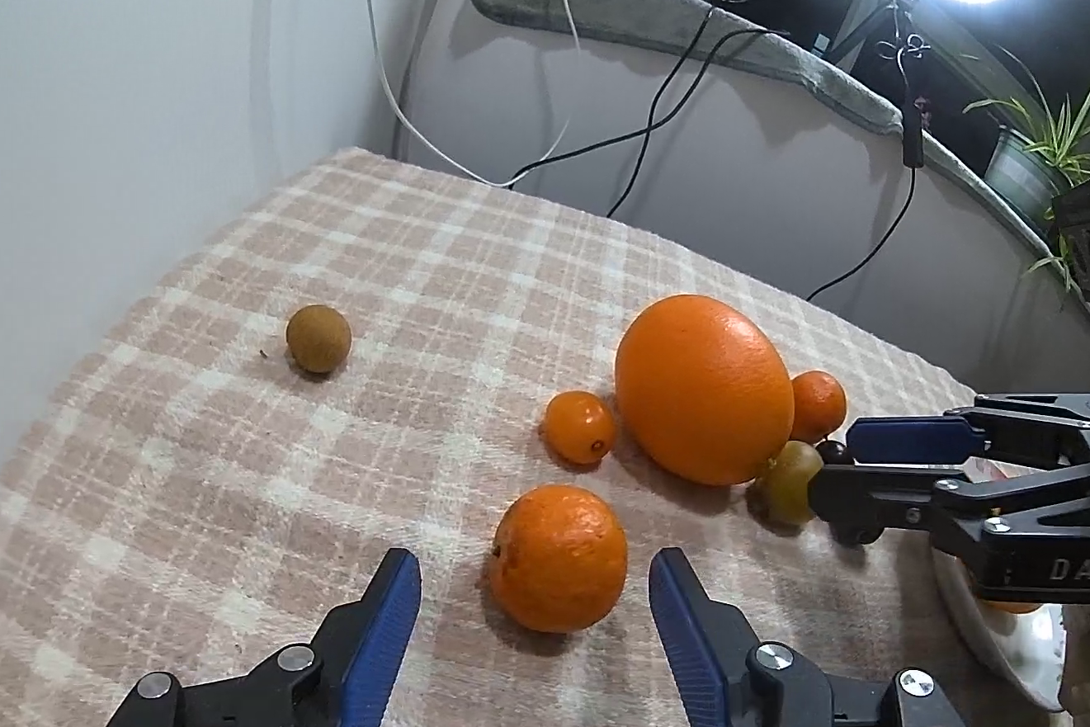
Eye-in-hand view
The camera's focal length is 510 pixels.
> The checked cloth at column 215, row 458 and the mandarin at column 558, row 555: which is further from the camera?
the checked cloth
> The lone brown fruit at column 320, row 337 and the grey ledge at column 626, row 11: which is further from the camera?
the grey ledge
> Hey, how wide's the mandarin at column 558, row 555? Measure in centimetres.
3.4 centimetres
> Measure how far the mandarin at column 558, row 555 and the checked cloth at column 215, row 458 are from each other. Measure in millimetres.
113 millimetres
